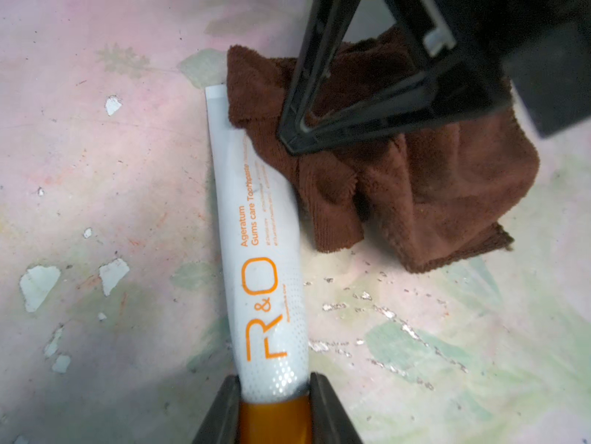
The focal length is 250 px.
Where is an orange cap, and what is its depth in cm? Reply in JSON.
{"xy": [278, 423], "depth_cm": 7.8}
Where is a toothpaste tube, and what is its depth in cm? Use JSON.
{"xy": [258, 218], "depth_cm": 10.7}
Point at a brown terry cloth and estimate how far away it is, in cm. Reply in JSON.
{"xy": [438, 181], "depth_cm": 11.2}
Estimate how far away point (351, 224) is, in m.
0.114
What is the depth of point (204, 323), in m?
0.115
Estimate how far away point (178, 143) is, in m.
0.137
